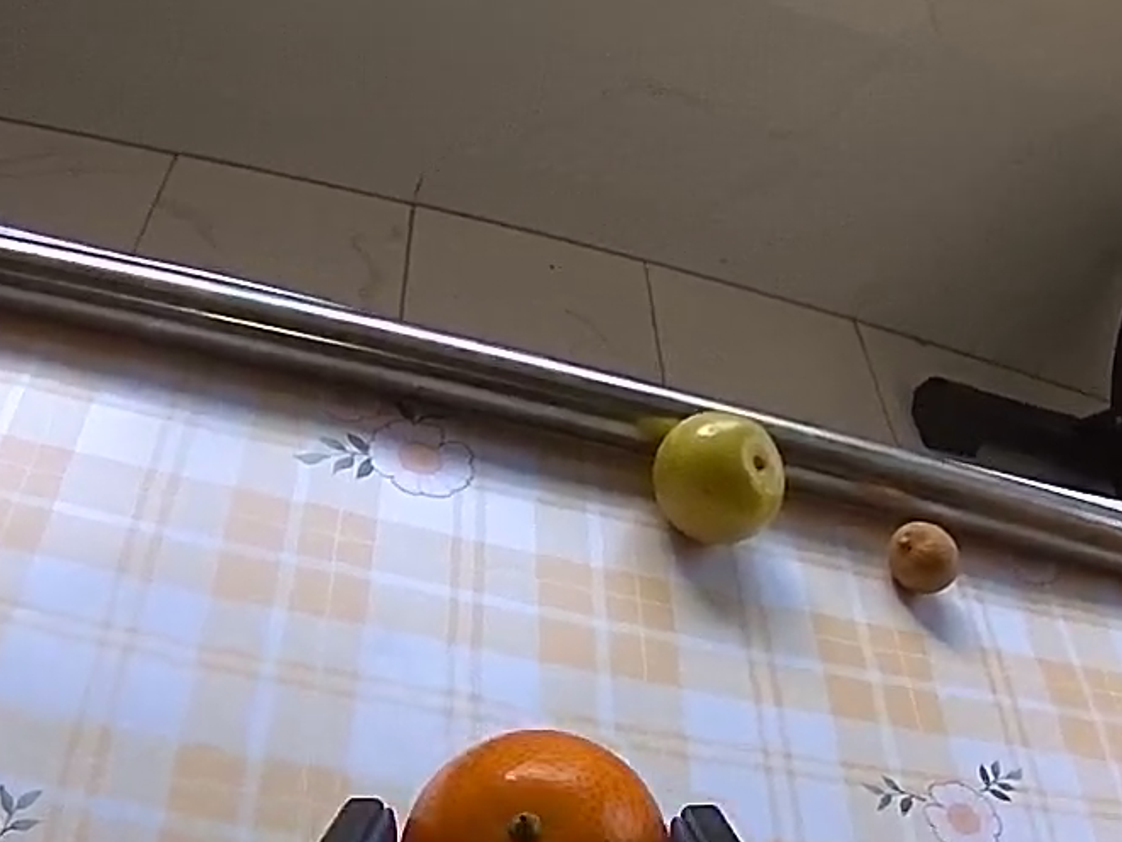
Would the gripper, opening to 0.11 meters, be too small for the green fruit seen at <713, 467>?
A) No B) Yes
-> A) No
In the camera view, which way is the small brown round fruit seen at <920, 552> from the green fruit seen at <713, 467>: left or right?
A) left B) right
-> B) right
